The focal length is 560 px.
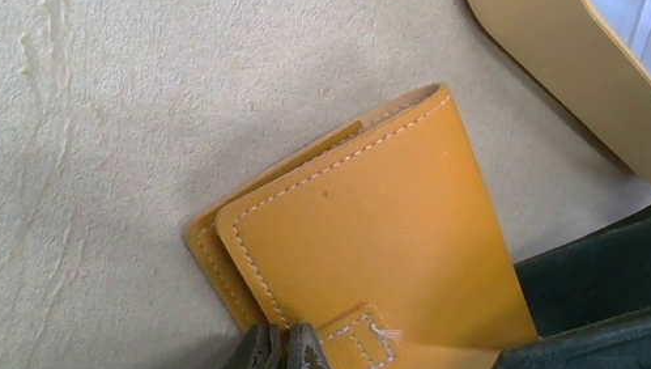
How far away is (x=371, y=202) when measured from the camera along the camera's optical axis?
143mm

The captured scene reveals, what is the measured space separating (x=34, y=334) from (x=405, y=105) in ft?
0.36

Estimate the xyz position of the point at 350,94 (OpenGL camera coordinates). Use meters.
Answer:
(0.007, 0.026, -0.169)

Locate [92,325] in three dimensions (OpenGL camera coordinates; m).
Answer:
(-0.056, -0.034, -0.131)

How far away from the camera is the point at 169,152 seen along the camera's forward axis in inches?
5.52

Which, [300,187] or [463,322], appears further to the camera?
[463,322]

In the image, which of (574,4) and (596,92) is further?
(596,92)

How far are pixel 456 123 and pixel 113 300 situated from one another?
98 millimetres

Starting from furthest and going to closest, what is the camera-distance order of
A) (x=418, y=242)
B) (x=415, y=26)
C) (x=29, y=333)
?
(x=415, y=26)
(x=418, y=242)
(x=29, y=333)

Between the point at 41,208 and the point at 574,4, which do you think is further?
the point at 574,4

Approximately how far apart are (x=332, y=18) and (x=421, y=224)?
6.4 cm

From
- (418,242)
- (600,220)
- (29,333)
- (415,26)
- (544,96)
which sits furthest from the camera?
(600,220)

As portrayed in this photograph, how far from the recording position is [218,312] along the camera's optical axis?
14.9cm

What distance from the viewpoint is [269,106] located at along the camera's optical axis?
155mm

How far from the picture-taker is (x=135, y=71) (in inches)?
5.30

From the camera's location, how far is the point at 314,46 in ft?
0.53

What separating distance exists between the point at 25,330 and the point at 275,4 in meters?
0.10

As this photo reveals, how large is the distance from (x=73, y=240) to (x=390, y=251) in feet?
0.26

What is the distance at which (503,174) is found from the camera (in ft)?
0.69

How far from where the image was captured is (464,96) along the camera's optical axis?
0.639 ft

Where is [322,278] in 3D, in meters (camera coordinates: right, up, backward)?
(-0.001, -0.024, -0.142)

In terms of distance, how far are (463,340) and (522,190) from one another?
0.08 m

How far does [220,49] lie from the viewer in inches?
5.76
